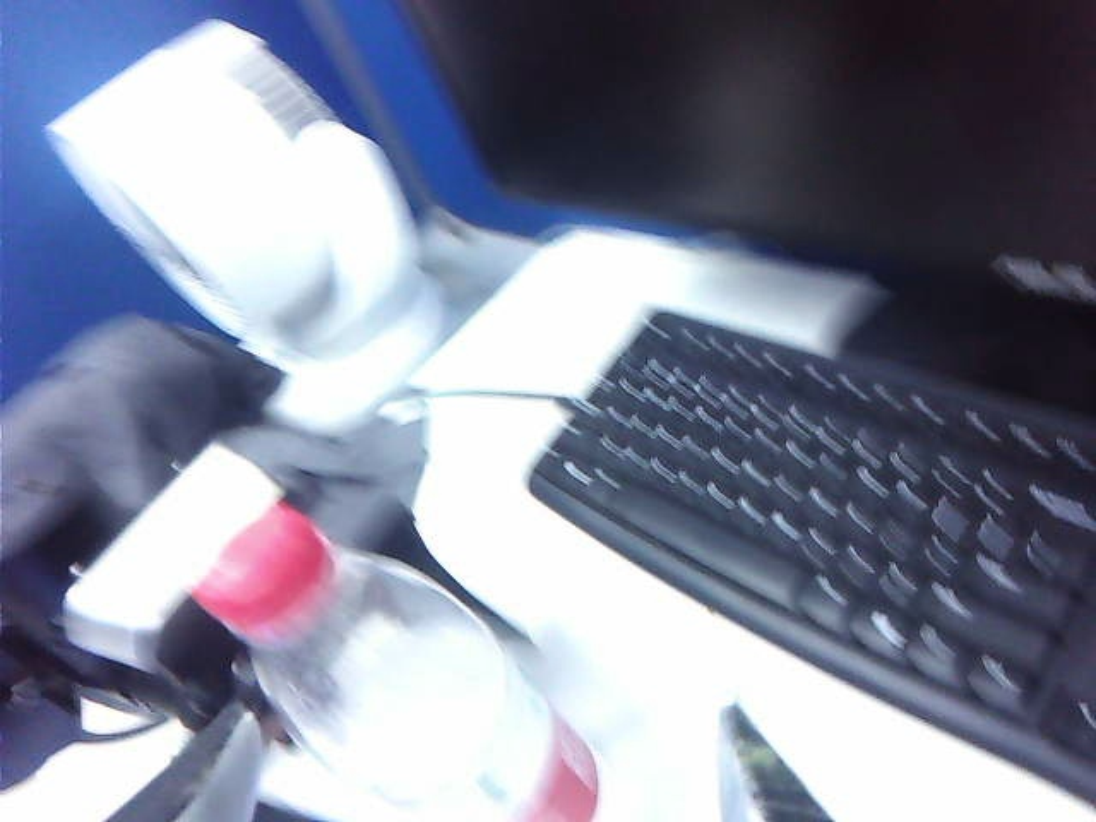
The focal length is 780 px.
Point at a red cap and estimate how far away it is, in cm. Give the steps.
Position in the image: (271, 569)
Edges: (234, 540), (299, 611)
Size in pixels = sqrt((299 - 234)^2 + (611 - 540)^2) = 96 px
Physical size ≈ 2.5 cm
Depth = focal length * physical size / size in pixels = 780 * 2.5 / 96 = 20.3 cm
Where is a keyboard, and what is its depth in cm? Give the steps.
Position in the image: (884, 518)
Edges: (804, 656), (939, 381)
Size in pixels = sqrt((939 - 804)^2 + (656 - 381)^2) = 306 px
Physical size ≈ 15.0 cm
Depth = focal length * physical size / size in pixels = 780 * 15.0 / 306 = 38.2 cm
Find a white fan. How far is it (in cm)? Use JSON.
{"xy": [268, 209], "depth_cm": 54.8}
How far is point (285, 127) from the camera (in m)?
0.556
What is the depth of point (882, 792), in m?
0.312
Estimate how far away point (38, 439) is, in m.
0.501
